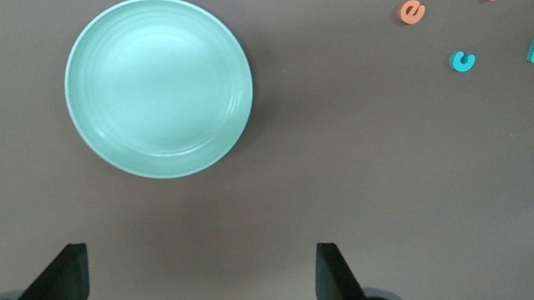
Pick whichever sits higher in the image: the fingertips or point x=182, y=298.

the fingertips

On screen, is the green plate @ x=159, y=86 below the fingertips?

no

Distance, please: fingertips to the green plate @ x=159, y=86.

roughly 282 mm

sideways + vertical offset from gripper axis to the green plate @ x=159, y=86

left: 65 mm, up: 60 mm

